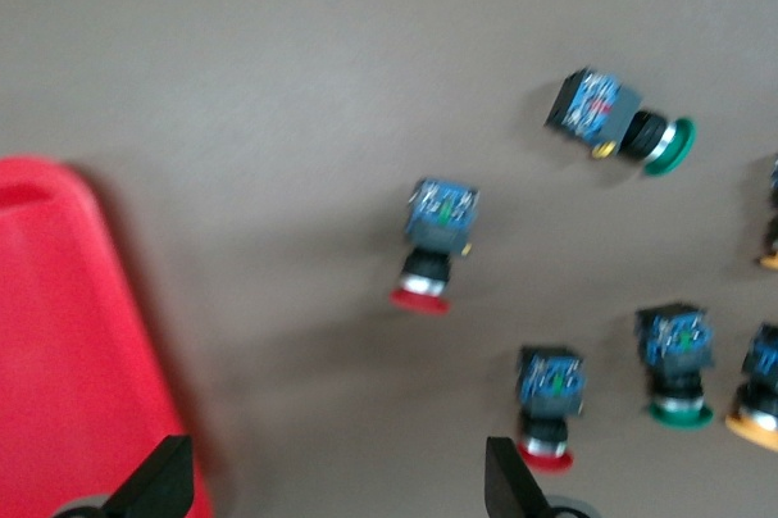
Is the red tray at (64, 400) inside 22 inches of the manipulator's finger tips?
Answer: yes
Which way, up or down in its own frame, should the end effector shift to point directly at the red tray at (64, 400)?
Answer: down
